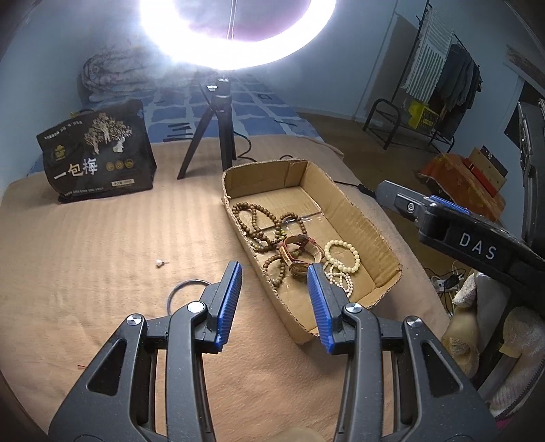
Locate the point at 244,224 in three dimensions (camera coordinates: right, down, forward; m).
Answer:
(-0.042, 0.015, 0.307)

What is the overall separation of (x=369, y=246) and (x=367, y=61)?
6.571ft

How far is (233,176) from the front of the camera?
326 millimetres

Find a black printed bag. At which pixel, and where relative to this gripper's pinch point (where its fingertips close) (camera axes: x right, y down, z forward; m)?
[97, 152], offset (-0.306, -0.143, 0.127)

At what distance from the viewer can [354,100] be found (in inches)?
69.00

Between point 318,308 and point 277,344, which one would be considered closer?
point 318,308

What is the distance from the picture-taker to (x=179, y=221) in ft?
1.00

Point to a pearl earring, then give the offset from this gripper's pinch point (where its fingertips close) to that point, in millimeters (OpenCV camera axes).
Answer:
[158,261], offset (-155, 30, 119)

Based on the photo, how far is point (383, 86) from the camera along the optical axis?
165.9cm

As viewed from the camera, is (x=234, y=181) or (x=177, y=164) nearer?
(x=234, y=181)

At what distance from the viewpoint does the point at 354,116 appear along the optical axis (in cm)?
189.9

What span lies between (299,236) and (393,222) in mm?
875

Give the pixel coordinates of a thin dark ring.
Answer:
[185, 291]

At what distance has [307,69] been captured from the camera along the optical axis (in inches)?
55.84

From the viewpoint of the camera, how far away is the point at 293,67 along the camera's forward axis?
54.21 inches

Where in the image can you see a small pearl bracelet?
(341, 280)

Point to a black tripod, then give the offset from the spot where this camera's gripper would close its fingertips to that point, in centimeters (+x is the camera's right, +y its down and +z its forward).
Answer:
(224, 131), offset (-7.5, -16.4, 17.3)

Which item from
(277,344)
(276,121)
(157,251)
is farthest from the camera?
(276,121)

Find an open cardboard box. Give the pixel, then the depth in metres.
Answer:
(361, 217), 0.306 metres

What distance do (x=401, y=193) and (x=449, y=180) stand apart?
1.56m

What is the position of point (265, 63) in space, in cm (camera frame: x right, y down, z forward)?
(-1.0, -20.9, 23.6)

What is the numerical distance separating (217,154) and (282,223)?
0.760 feet

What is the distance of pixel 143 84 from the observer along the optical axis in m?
0.71
